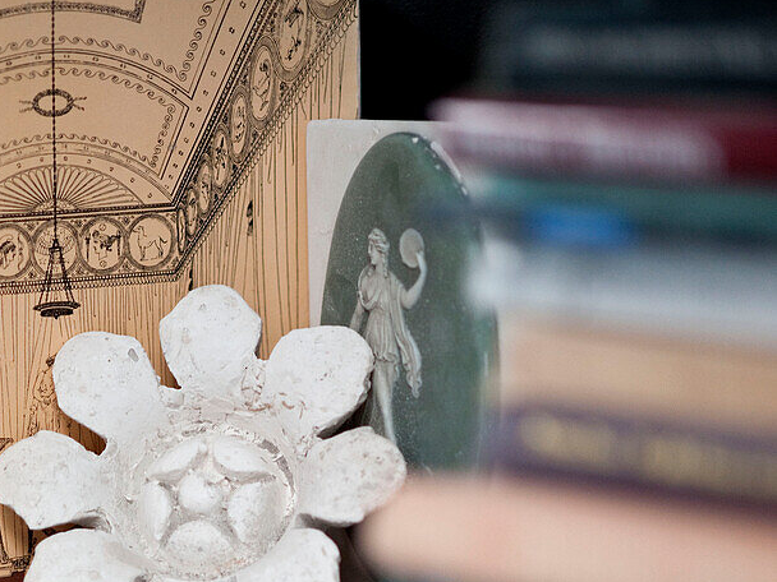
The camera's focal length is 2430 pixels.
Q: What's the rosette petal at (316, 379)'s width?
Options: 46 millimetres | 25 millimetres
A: 46 millimetres
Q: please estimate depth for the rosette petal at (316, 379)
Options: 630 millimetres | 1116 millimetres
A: 1116 millimetres
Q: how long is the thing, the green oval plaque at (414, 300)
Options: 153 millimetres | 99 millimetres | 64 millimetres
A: 153 millimetres
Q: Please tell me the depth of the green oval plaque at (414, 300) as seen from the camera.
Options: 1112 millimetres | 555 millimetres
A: 1112 millimetres
